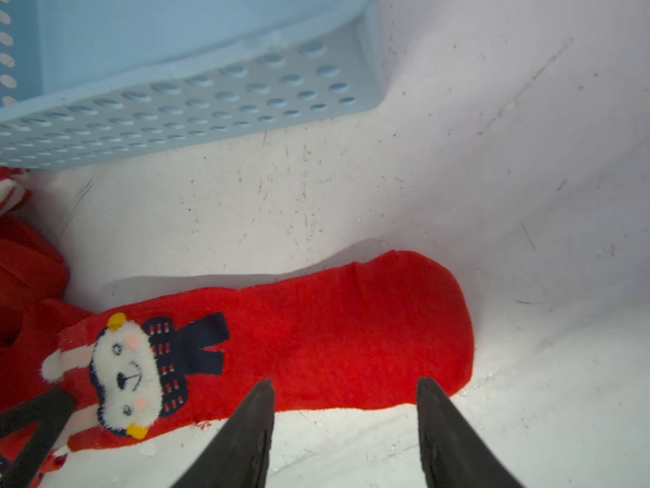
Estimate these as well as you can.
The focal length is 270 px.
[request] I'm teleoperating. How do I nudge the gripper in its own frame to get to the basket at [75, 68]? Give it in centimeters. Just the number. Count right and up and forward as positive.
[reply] [-20.4, 10.3, 17.4]
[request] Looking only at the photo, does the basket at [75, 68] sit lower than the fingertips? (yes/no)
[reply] No
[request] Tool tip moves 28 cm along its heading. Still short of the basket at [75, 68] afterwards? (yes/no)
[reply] No
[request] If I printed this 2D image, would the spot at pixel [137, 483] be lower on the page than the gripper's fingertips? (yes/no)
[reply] Yes
